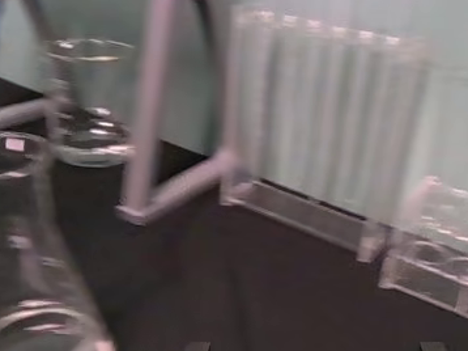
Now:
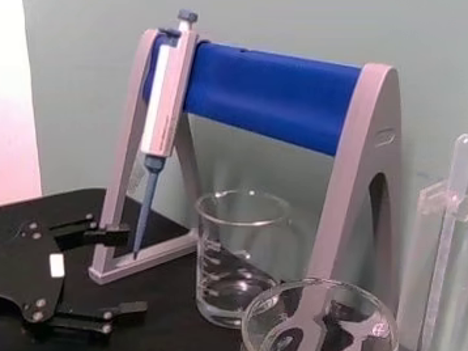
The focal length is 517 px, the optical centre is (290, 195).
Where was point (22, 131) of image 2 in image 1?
out of view
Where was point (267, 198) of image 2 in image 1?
[114, 44]
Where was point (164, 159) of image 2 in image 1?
out of view
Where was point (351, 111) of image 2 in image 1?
out of view
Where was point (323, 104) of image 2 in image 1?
out of view
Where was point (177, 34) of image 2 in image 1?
out of view
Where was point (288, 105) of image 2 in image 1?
out of view
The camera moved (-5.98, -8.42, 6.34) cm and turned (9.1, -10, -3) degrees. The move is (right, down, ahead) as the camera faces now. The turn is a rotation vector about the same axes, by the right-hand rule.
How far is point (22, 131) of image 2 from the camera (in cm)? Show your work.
Same point in image 1: out of view, so can't triangulate
Depth ≈ 100.2 cm
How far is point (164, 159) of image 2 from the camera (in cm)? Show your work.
Same point in image 1: out of view, so can't triangulate
Depth ≈ 49.3 cm
